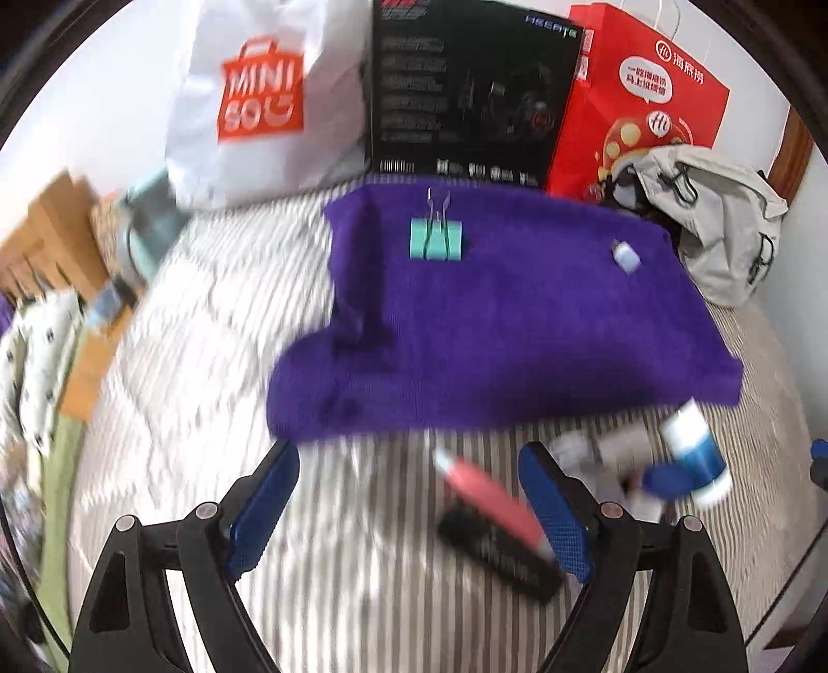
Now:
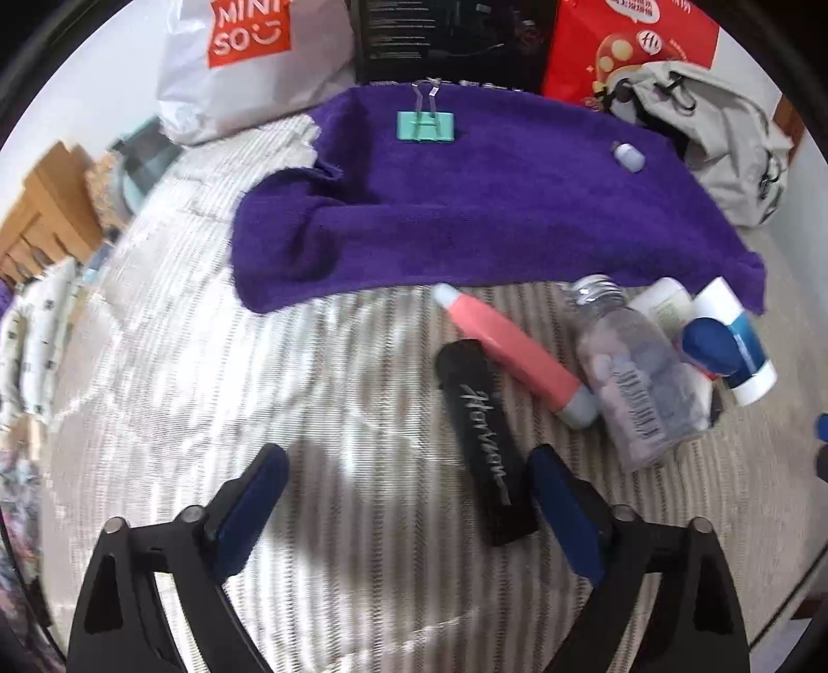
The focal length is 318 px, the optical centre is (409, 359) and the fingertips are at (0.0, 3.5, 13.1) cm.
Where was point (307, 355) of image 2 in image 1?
[336, 490]
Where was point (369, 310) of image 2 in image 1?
[387, 452]
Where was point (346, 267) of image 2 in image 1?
[368, 420]
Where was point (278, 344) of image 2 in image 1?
[310, 477]
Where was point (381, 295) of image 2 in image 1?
[397, 436]
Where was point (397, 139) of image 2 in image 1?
[408, 257]
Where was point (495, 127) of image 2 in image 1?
[501, 237]
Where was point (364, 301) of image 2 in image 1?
[382, 442]
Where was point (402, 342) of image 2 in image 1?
[415, 482]
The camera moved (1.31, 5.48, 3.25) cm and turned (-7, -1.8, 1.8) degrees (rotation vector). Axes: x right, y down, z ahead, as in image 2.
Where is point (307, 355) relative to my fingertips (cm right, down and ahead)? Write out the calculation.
Same point in image 1: (336, 490)
Lens distortion: too large to triangulate
Depth by eye ≈ 13.6 cm
Right of the camera = (x − centre x) × depth / focal length = (307 − 409) × 13.6 / 318 = -4.4 cm
Down from the camera = (y − centre y) × depth / focal length = (355 − 359) × 13.6 / 318 = -0.2 cm
Offset = (right, down, depth) − fingertips = (-4.4, -0.2, 13.6) − (0.0, 3.5, 13.1) = (-4.4, -3.7, 0.5) cm
Between the fingers? no
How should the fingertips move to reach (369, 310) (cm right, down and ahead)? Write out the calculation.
Same point in image 1: (387, 452)
Lens distortion: small
Without the rotation = (387, 452) rotated by (7, 1.8, -1.8) degrees = (400, 411)
Disparity in y = 411 − 310 = 101 px
Pixels from centre = 411 − 359 = 52 px
Depth = (focal length × move down − pixels from centre × move ahead) / disparity = (318 × 5.48 − 52 × 3.25) / 101 = (1742.64 − 169) / 101 = 1573.64 / 101 = 15.6 cm
Right of the camera = (x − centre x) × depth / focal length = (369 − 409) × 15.6 / 318 = -2.0 cm
Down from the camera = (y − centre y) × depth / focal length = (310 − 359) × 15.6 / 318 = -2.4 cm
Offset = (right, down, depth) − fingertips = (-2.0, -2.4, 15.6) − (0.0, 3.5, 13.1) = (-2.0, -5.9, 2.5) cm
Between the fingers? no
